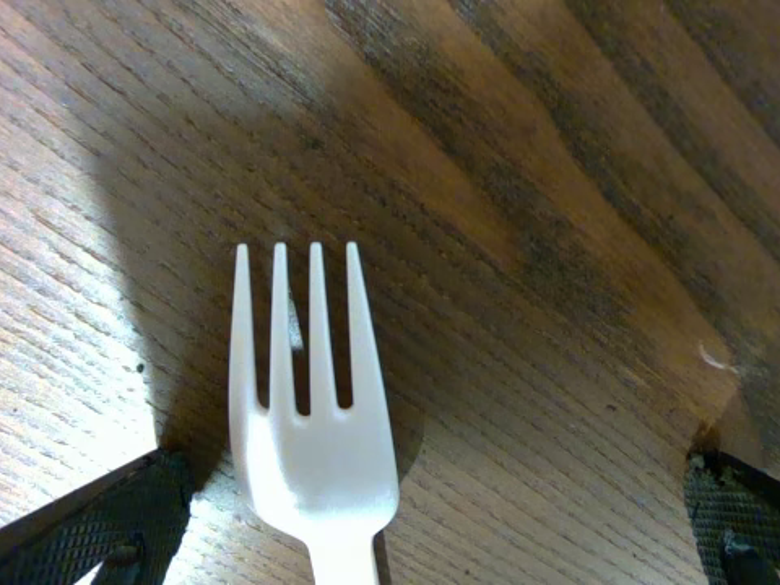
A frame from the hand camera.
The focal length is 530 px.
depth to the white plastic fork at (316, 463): 9 cm
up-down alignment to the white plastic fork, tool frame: up 1 cm
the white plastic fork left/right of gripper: left
